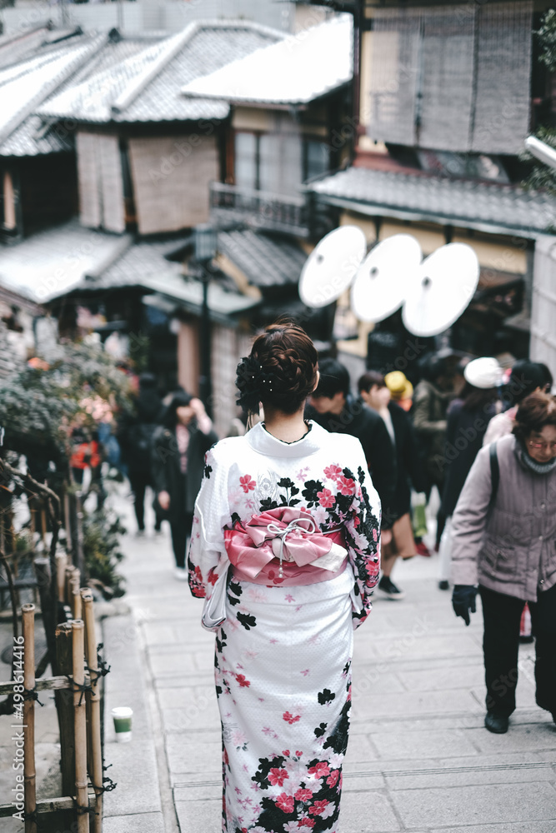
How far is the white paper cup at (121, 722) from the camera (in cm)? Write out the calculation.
Endpoints: (121, 706), (125, 742)
Real size ≈ 18.2 cm
Apparent size = sqrt((125 - 121)^2 + (742 - 706)^2) = 36 px
Focal length ≈ 870 px
Distance from the camera = focal length * real size / apparent size = 870 * 18.2 / 36 = 439.8 cm
